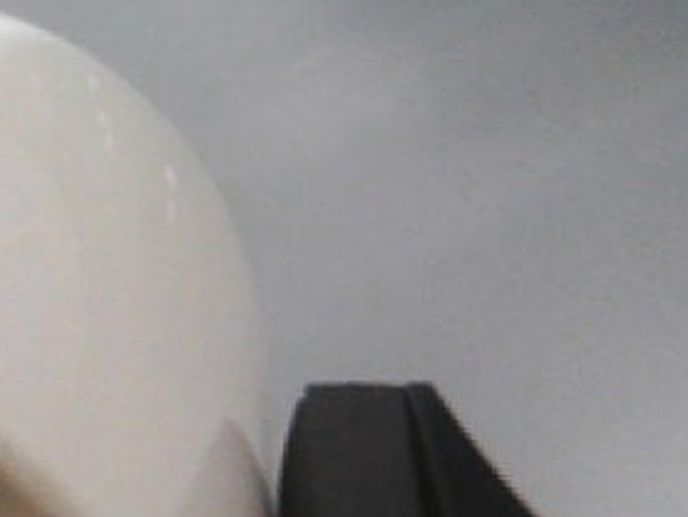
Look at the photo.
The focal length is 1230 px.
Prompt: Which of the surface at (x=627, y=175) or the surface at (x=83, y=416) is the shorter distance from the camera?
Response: surface at (x=83, y=416)

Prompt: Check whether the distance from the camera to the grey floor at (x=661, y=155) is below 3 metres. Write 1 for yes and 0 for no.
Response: 1

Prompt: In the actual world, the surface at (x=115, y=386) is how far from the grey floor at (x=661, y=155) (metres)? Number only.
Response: 1.39

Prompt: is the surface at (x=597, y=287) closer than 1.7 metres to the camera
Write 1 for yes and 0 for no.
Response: 1

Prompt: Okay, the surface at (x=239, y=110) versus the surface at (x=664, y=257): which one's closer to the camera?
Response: surface at (x=664, y=257)

